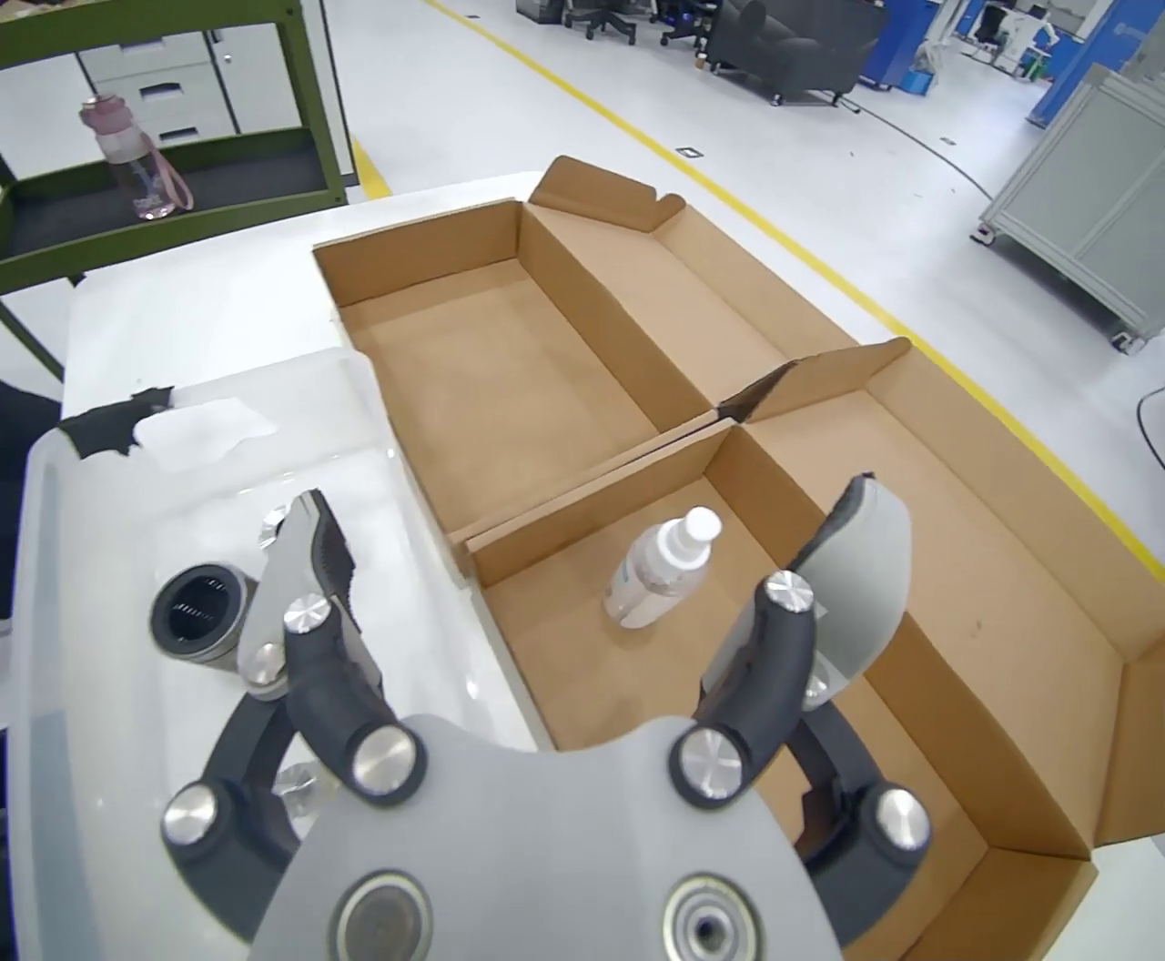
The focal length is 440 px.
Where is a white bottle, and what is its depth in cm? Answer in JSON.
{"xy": [660, 569], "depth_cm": 21.0}
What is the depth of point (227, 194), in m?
0.835
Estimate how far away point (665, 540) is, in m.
0.206
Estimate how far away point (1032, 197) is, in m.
1.666
